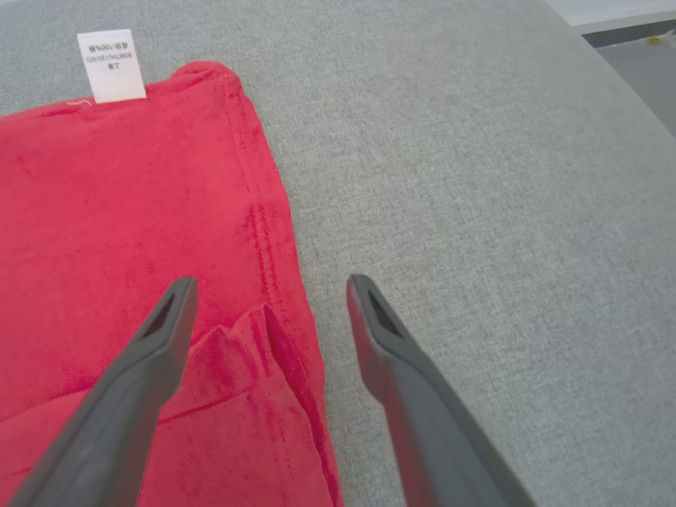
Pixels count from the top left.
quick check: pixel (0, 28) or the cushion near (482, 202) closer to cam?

the cushion near (482, 202)

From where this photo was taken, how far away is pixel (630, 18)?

0.750 meters

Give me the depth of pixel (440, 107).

0.222 meters

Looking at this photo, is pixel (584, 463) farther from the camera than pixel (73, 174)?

no

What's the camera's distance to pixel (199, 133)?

0.201 meters

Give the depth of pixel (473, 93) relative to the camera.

0.231 meters

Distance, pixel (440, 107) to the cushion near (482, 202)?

0.063 meters

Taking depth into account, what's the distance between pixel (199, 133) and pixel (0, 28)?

0.198 meters

